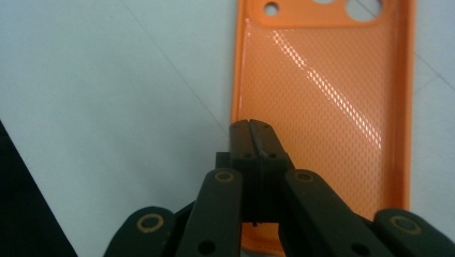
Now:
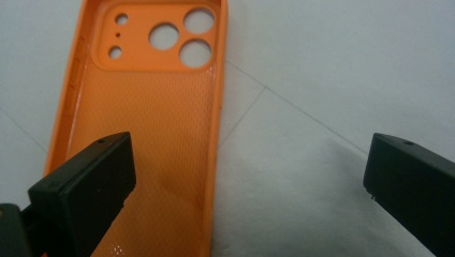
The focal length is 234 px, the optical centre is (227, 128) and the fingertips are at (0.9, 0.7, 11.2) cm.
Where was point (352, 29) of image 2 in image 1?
out of view
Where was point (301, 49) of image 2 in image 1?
out of view
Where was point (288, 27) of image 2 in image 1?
out of view
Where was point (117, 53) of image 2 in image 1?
[273, 9]
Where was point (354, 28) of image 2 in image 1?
out of view
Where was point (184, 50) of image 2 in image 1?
[348, 3]
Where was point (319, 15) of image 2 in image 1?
out of view
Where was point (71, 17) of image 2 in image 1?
out of view
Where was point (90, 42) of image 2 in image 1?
[245, 0]
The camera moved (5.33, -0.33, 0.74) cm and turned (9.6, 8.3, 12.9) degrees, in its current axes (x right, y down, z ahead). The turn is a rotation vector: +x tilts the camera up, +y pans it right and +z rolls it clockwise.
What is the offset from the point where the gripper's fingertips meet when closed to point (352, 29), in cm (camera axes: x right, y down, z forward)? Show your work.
Match in image 1: out of view, so can't triangulate
Depth by eye ≈ 11.9 cm
Right of the camera = (x − centre x) × depth ÷ focal length = (352 − 227) × 11.9 ÷ 234 = 6.4 cm
Down from the camera = (y − centre y) × depth ÷ focal length = (29 − 128) × 11.9 ÷ 234 = -5.0 cm
From the fingertips = (right, down, depth) − fingertips = (6.4, -5.0, 11.9) − (0.9, 0.7, 11.2) = (5.5, -5.7, 0.7) cm
Is that point where the fingertips would close? no
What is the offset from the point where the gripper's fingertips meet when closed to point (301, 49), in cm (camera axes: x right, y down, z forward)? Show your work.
Match in image 1: out of view, so can't triangulate
Depth by eye ≈ 11.9 cm
Right of the camera = (x − centre x) × depth ÷ focal length = (301 − 227) × 11.9 ÷ 234 = 3.8 cm
Down from the camera = (y − centre y) × depth ÷ focal length = (49 − 128) × 11.9 ÷ 234 = -4.0 cm
From the fingertips = (right, down, depth) − fingertips = (3.8, -4.0, 11.9) − (0.9, 0.7, 11.2) = (2.9, -4.7, 0.7) cm
Is that point where the fingertips would close? no
